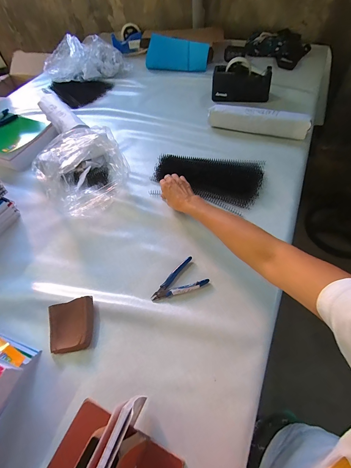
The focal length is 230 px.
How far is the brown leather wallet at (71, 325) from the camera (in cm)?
45.3
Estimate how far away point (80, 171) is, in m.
0.586
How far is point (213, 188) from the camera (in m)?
0.633
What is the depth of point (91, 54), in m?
0.983
